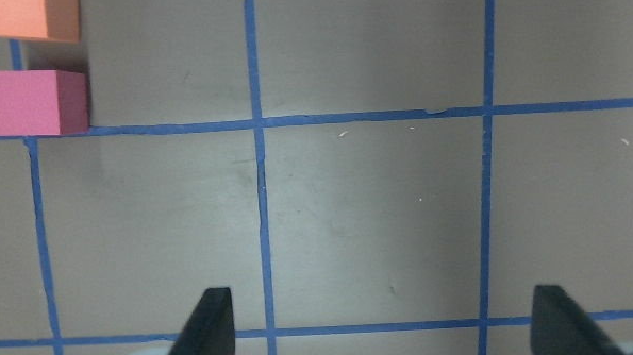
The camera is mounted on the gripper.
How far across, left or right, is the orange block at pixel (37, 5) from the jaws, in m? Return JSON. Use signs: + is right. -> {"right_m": -0.29}
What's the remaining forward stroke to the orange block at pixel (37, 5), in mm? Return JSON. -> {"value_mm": 302}
